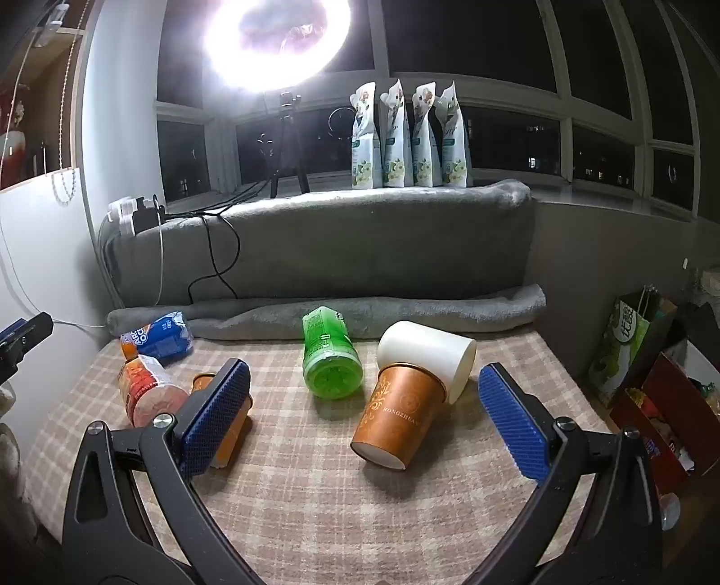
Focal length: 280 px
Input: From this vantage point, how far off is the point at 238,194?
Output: about 110.4 cm
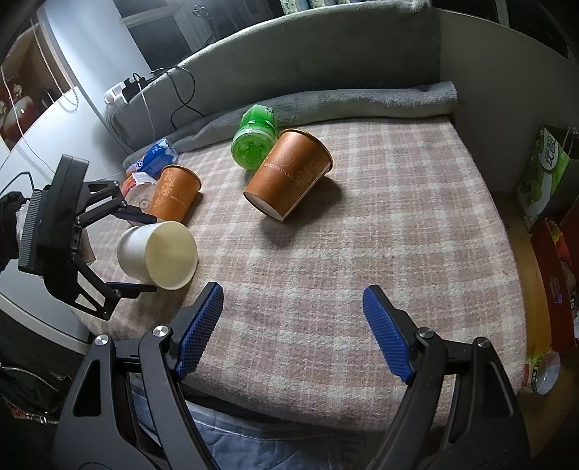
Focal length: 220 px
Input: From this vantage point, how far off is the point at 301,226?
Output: about 23.4 cm
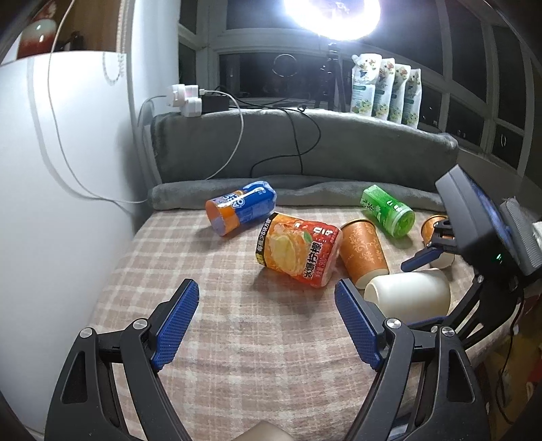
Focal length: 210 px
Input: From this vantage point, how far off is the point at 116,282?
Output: about 26.4 cm
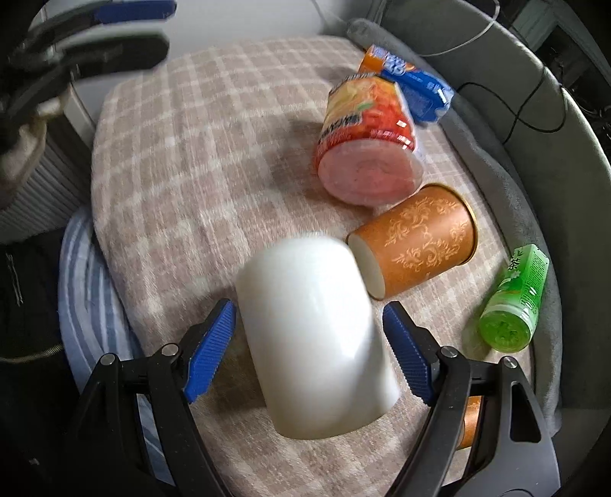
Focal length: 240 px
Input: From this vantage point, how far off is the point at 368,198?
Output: about 18.4 cm
